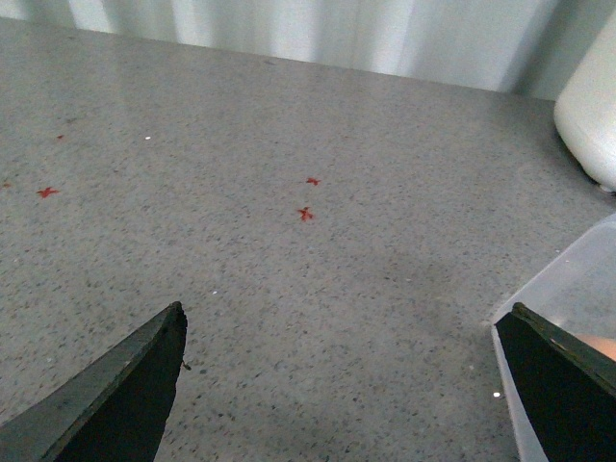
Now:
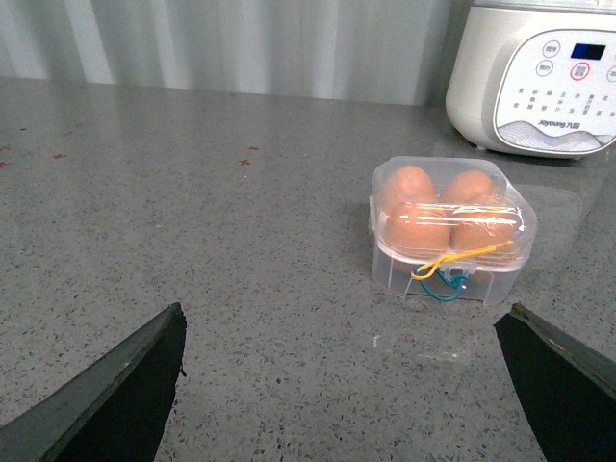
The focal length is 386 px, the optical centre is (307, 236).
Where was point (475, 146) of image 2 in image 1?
[597, 185]
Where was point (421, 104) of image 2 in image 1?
[508, 91]
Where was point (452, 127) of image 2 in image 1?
[555, 139]
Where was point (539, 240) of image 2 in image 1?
out of view
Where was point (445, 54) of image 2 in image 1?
[554, 28]
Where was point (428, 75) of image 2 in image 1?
[525, 55]
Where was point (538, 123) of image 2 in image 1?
out of view
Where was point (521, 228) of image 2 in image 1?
out of view
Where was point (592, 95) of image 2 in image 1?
out of view
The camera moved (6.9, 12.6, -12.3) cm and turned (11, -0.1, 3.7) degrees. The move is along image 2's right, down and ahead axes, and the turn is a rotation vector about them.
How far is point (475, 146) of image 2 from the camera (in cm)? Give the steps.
In image 1: (597, 185)
Lens distortion: small
Without the rotation = (597, 185) rotated by (-11, 0.1, -3.7) degrees = (593, 241)
Parallax in x = 593 − 475 = 118 px
Pixels from centre = 593 − 307 = 286 px
Depth = (focal length × move right − pixels from centre × move ahead) ÷ parallax = (386 × 6.9 − 286 × (-12.3)) ÷ 118 = (2663.4 − (-3517.8)) ÷ 118 = 6181.2 ÷ 118 = 52.4 cm
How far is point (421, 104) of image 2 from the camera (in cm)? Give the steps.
In image 1: (508, 91)
Lens distortion: small
Without the rotation = (508, 91) rotated by (-11, 0.1, -3.7) degrees = (491, 159)
Parallax in x = 491 − 421 = 70 px
Pixels from centre = 491 − 307 = 184 px
Depth = (focal length × move right − pixels from centre × move ahead) ÷ parallax = (386 × 6.9 − 184 × (-12.3)) ÷ 70 = (2663.4 − (-2263.2)) ÷ 70 = 4926.6 ÷ 70 = 70.4 cm
